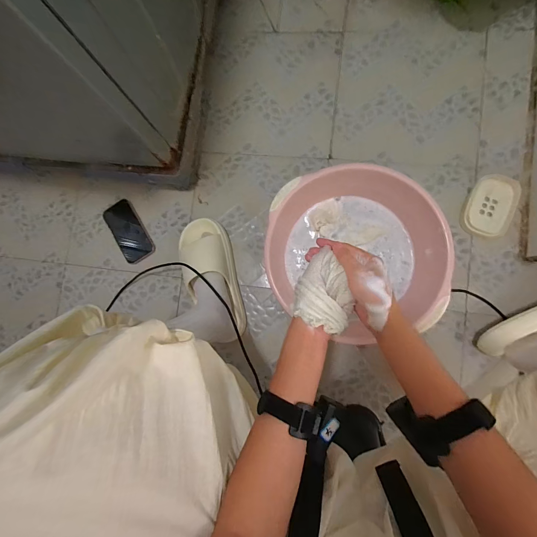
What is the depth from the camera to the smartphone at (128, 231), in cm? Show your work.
Opposite edges: (113, 204), (144, 259)
Real size across the line of sight: about 14.7 cm
Apparent size = sqrt((144 - 113)^2 + (259 - 204)^2) = 63 px
Focal length: about 290 px
Distance = focal length * real size / apparent size = 290 * 14.7 / 63 = 67.7 cm
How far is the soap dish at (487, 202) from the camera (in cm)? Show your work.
Opposite edges: (502, 175), (479, 235)
Real size across the line of sight: about 12.8 cm
Apparent size = sqrt((502 - 479)^2 + (235 - 175)^2) = 64 px
Distance = focal length * real size / apparent size = 290 * 12.8 / 64 = 58.0 cm
